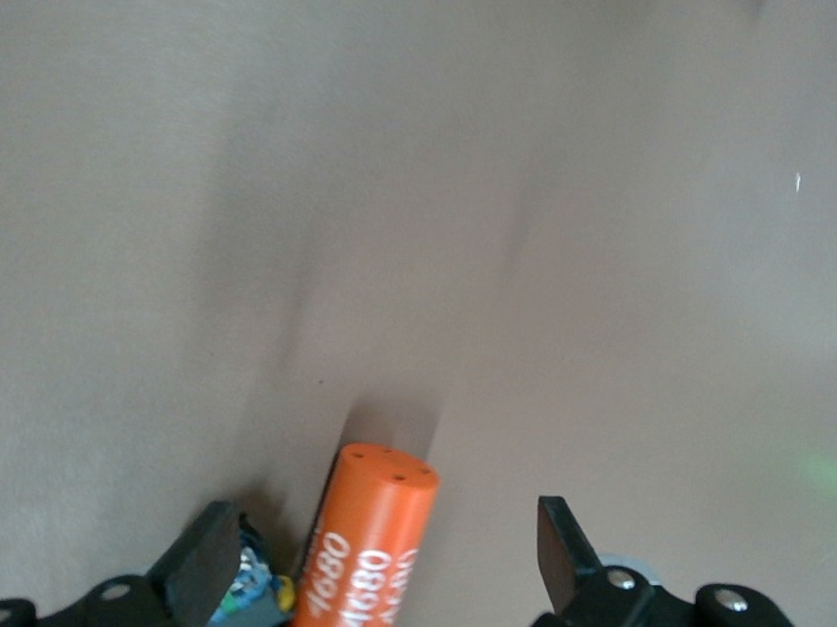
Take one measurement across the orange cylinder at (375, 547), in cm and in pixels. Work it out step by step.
Actual size ≈ 4.4 cm
Edges: (315, 528), (413, 560)
Size in pixels = √((413 - 315)² + (560 - 528)²) = 103 px
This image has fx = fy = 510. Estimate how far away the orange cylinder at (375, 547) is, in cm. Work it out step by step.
Distance from the camera = focal length × actual size / size in pixels = 510 × 4.4 / 103 = 21.8 cm
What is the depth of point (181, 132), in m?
0.190
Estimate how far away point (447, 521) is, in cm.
26.2
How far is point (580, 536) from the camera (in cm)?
12.5
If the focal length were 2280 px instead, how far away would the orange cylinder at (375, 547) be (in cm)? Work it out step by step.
Distance from the camera = focal length × actual size / size in pixels = 2280 × 4.4 / 103 = 97.4 cm
